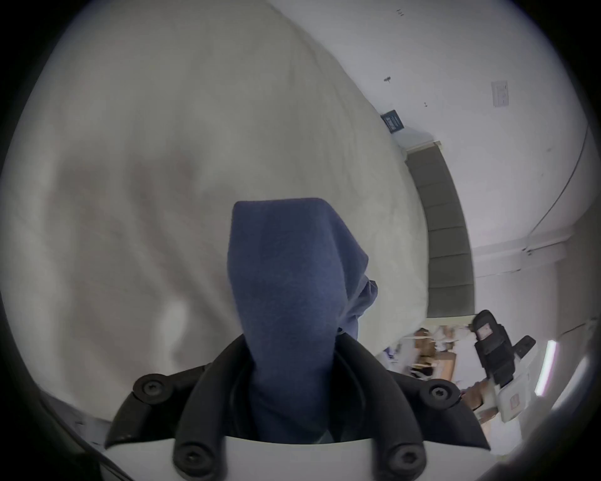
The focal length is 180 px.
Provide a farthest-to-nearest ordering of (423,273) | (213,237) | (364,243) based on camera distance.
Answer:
(423,273)
(364,243)
(213,237)

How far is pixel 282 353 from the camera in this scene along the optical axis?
0.062m

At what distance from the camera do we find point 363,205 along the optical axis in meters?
0.354

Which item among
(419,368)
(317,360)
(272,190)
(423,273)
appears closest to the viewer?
(317,360)

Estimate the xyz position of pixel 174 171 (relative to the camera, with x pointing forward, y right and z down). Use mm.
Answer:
(113, -101, -56)

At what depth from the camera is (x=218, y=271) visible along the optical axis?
0.136m

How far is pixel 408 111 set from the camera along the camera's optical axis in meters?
0.803

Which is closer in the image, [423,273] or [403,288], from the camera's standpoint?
[403,288]

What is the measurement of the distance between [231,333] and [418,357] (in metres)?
4.074

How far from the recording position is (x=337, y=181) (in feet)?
0.954

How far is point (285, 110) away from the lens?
8.57 inches

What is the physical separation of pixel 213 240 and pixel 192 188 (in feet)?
0.154

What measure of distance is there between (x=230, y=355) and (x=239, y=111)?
0.727 ft

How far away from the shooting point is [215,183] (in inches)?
5.50

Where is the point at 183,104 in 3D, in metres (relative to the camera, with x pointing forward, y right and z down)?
(0.112, -0.112, -0.131)

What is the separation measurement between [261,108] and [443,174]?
1186mm

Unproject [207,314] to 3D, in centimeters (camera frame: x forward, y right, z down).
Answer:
(12.2, -7.5, 5.8)

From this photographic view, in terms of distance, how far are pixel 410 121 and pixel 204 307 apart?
1.398 metres

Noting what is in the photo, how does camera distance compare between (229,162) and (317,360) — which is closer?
(317,360)

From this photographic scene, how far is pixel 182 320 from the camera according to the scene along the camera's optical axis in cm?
10.7

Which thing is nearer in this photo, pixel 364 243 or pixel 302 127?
pixel 302 127

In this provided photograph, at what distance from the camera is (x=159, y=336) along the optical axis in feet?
0.299

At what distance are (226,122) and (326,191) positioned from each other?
0.167 meters
